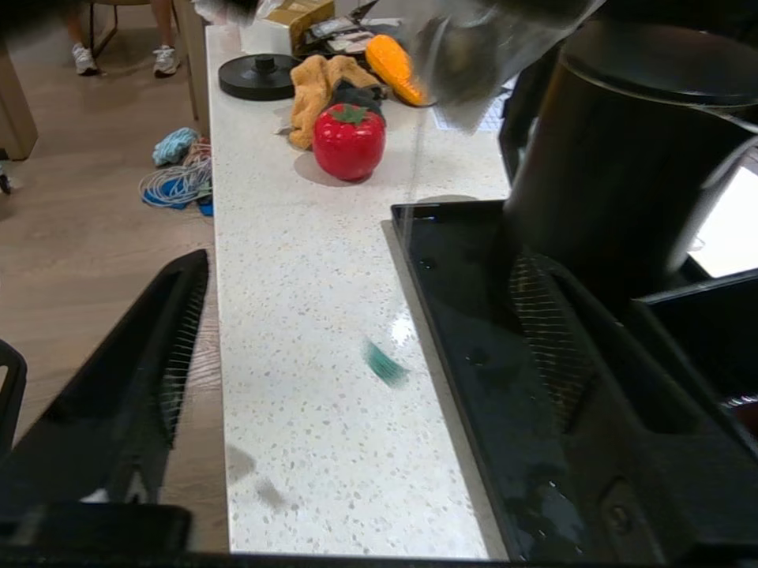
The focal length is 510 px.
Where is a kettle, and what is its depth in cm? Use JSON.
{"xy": [658, 107], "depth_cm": 26.1}
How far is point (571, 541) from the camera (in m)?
0.27
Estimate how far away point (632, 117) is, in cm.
26.9
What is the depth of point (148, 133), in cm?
247.1
